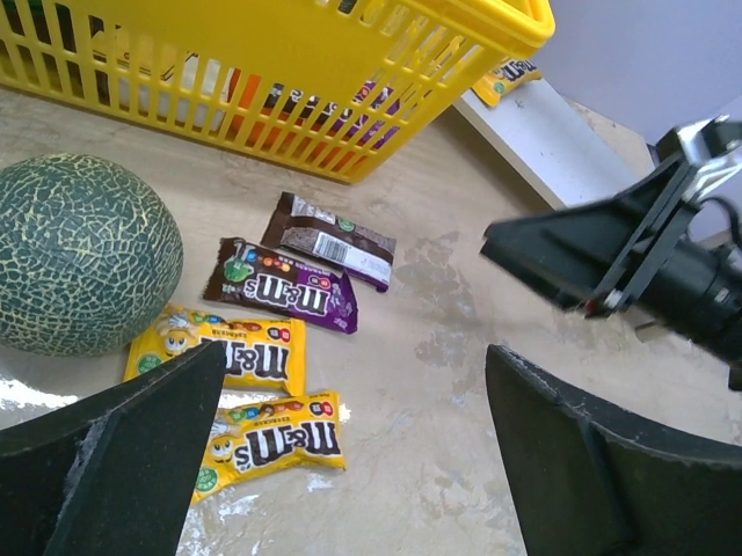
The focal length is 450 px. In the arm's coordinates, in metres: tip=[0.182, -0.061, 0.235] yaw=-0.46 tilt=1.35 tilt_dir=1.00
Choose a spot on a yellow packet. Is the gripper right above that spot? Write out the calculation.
Yellow packet: at (261, 439)
Where the gripper would land: (230, 439)
Offset right in the image ≈ 0.021 m
Offset up in the image ≈ 0.000 m
Image right, in the arm's axes = (cos(yaw), sin(yaw)) = (cos(-0.46), sin(-0.46)) = (0.896, -0.444)
Image up, in the arm's axes = (-sin(yaw), cos(yaw)) = (0.444, 0.896)
Move = offset right · image right + offset up · image up = 0.021 · (0.896, -0.444) + 0.000 · (0.444, 0.896) = (0.019, -0.009) m
New position = tip + move = (0.182, -0.061) + (0.019, -0.009) = (0.201, -0.070) m
Length of the move = √(0.019² + (-0.009)²) = 0.021 m
Lined up (within 0.02 m)? 0.021 ≥ 0.02, so no
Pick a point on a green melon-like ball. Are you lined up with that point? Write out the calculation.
Green melon-like ball: at (91, 246)
Where the gripper would land: (230, 439)
Offset right in the image ≈ -0.099 m
Offset up in the image ≈ 0.074 m
Image right, in the arm's axes = (cos(yaw), sin(yaw)) = (cos(-0.46), sin(-0.46)) = (0.896, -0.444)
Image up, in the arm's axes = (-sin(yaw), cos(yaw)) = (0.444, 0.896)
Move = offset right · image right + offset up · image up = -0.099 · (0.896, -0.444) + 0.074 · (0.444, 0.896) = (-0.056, 0.110) m
New position = tip + move = (0.182, -0.061) + (-0.056, 0.110) = (0.126, 0.049) m
Length of the move = √((-0.056)² + 0.110²) = 0.123 m
Lined up (within 0.02 m)? 0.123 ≥ 0.02, so no
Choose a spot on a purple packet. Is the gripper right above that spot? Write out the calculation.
Purple packet: at (253, 277)
Where the gripper would land: (230, 439)
Offset right in the image ≈ 0.001 m
Offset up in the image ≈ 0.128 m
Image right, in the arm's axes = (cos(yaw), sin(yaw)) = (cos(-0.46), sin(-0.46)) = (0.896, -0.444)
Image up, in the arm's axes = (-sin(yaw), cos(yaw)) = (0.444, 0.896)
Move = offset right · image right + offset up · image up = 0.001 · (0.896, -0.444) + 0.128 · (0.444, 0.896) = (0.058, 0.114) m
New position = tip + move = (0.182, -0.061) + (0.058, 0.114) = (0.240, 0.053) m
Length of the move = √(0.058² + 0.114²) = 0.128 m
Lined up (within 0.02 m)? 0.128 ≥ 0.02, so no
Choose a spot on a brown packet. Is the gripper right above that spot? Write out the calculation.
Brown packet: at (299, 226)
Where the gripper would land: (230, 439)
Offset right in the image ≈ 0.037 m
Offset up in the image ≈ 0.190 m
Image right, in the arm's axes = (cos(yaw), sin(yaw)) = (cos(-0.46), sin(-0.46)) = (0.896, -0.444)
Image up, in the arm's axes = (-sin(yaw), cos(yaw)) = (0.444, 0.896)
Move = offset right · image right + offset up · image up = 0.037 · (0.896, -0.444) + 0.190 · (0.444, 0.896) = (0.118, 0.154) m
New position = tip + move = (0.182, -0.061) + (0.118, 0.154) = (0.300, 0.093) m
Length of the move = √(0.118² + 0.154²) = 0.194 m
Lined up (within 0.02 m)? 0.194 ≥ 0.02, so no
